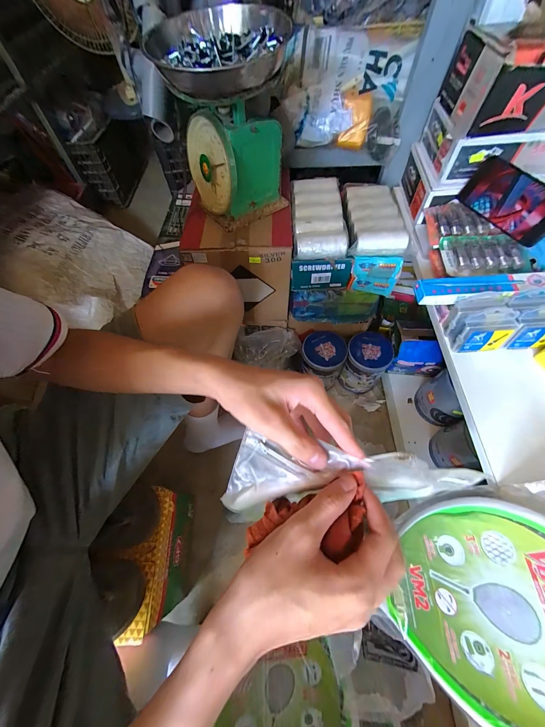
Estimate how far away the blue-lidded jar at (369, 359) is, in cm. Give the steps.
Endpoints: (376, 332), (358, 394)
Real size ≈ 17.9 cm
Size in pixels = √((376 − 358)² + (394 − 332)²) = 65 px
Focal length ≈ 270 px
Depth = focal length × real size / size in pixels = 270 × 17.9 / 65 = 74.4 cm
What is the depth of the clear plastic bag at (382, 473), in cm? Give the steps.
Endpoints: (221, 496), (485, 478)
Real size ≈ 26.0 cm
Size in pixels = √((485 − 221)² + (496 − 478)²) = 265 px
Depth = focal length × real size / size in pixels = 270 × 26.0 / 265 = 26.5 cm
